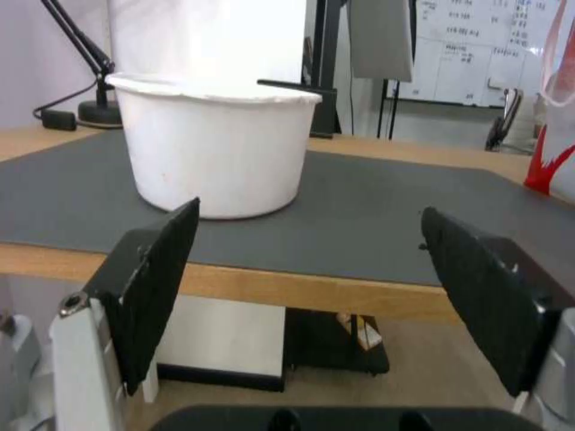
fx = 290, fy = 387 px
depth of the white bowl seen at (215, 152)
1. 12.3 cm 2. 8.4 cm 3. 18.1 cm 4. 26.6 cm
4
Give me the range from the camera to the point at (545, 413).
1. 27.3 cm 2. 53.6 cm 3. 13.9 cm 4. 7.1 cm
4
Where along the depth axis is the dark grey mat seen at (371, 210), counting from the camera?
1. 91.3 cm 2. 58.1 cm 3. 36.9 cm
3
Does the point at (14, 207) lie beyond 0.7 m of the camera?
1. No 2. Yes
1
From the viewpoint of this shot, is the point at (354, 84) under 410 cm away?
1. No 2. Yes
2
